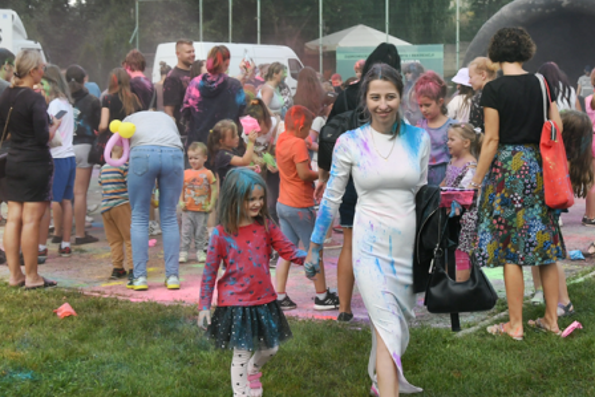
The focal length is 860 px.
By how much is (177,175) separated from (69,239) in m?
2.61

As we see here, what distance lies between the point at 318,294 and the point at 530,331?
70.0 inches

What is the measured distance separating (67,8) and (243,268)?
175 ft

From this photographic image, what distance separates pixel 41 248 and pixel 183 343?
3.78m

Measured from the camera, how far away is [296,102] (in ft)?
23.2

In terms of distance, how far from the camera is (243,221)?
4.57 m

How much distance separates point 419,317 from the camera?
627cm

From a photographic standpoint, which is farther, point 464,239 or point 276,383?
point 464,239

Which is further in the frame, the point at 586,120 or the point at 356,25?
the point at 356,25

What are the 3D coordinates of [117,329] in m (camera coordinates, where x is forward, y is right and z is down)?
(6.08, -1.23, 0.91)

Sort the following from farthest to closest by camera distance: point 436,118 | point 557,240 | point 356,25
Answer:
1. point 356,25
2. point 436,118
3. point 557,240

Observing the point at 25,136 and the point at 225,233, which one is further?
the point at 25,136

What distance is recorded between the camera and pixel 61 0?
5385 centimetres

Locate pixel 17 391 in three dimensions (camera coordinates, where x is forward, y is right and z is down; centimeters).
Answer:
(494, -154, 107)

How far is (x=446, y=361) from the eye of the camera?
5.13m

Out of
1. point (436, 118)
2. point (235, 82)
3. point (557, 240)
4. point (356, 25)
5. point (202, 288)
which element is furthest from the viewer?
point (356, 25)

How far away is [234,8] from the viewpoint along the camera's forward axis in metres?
26.3

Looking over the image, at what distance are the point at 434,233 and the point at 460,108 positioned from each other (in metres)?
4.44

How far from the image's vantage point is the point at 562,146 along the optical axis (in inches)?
212

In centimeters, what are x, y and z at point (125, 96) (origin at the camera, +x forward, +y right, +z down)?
(832, -163, -98)

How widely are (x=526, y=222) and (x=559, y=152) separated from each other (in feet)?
1.68

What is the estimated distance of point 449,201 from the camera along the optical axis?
13.9 ft

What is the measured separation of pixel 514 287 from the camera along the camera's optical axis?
18.2 ft
